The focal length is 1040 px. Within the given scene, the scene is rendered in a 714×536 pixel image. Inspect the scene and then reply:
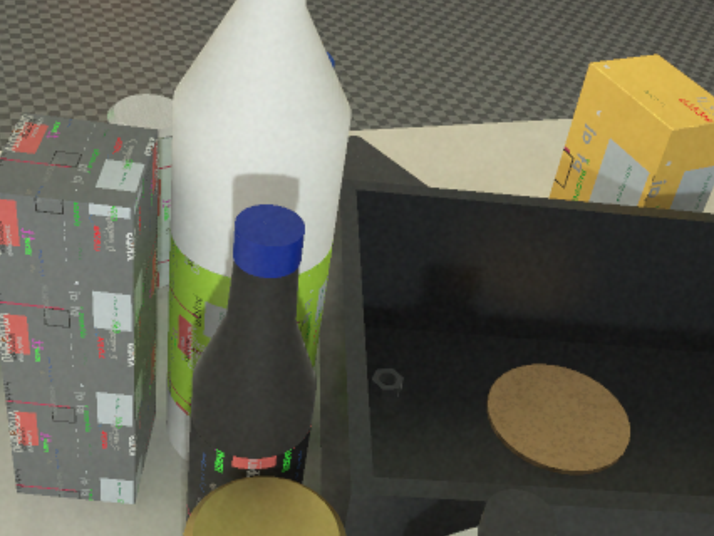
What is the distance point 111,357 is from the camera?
1.730ft

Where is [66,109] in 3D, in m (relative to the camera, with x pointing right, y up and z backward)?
(-0.702, 0.382, -2.524)

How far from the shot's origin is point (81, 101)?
2.563 metres

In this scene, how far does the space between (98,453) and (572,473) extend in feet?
0.969

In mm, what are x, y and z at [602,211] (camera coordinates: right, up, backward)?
(163, 37, -689)

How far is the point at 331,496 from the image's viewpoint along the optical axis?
1.852ft

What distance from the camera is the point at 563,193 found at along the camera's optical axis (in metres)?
0.817

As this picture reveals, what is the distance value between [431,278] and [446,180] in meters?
0.217

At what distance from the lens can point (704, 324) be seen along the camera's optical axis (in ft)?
2.478

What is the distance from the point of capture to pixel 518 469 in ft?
2.155

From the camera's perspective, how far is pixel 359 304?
1.909ft

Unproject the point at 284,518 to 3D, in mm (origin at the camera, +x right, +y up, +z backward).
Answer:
(-33, -115, -472)

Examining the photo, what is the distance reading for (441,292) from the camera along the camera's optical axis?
72.8 centimetres

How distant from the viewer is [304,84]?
0.484 metres
